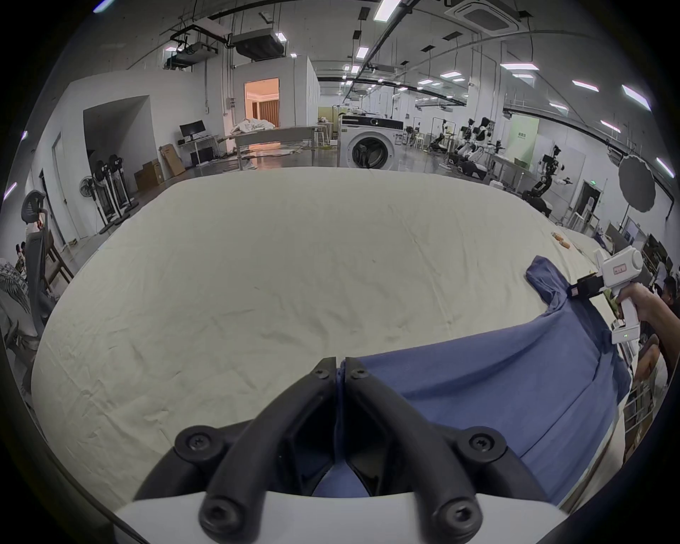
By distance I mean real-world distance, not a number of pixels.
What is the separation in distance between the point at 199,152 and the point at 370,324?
6226 mm

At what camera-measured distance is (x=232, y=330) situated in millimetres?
216

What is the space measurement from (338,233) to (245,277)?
0.19 meters

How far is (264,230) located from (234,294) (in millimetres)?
174

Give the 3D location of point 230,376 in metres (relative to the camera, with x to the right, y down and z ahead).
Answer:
(-0.117, 0.111, 0.174)

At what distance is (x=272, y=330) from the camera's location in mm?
222

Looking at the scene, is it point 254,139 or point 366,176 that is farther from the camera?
point 254,139

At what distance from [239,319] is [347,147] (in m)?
1.89

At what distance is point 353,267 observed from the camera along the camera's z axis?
1.023 ft

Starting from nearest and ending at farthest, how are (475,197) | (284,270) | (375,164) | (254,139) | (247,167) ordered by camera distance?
1. (284,270)
2. (475,197)
3. (254,139)
4. (375,164)
5. (247,167)

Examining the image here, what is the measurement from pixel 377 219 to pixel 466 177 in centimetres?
485.0

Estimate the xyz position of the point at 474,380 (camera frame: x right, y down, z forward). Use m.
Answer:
(0.116, 0.094, 0.131)

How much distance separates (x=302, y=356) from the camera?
0.20m

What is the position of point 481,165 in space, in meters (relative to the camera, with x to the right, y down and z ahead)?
(3.347, -2.550, 3.572)

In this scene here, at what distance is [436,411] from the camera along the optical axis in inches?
4.75

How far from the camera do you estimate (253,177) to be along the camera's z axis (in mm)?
689

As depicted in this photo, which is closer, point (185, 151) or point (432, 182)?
point (432, 182)

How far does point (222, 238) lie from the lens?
0.36 meters

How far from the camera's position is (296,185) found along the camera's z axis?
606 mm

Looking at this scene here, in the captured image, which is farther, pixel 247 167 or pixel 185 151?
pixel 185 151

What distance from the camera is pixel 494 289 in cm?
28.6

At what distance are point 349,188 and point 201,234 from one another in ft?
1.43

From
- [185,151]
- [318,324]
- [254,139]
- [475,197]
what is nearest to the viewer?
[318,324]
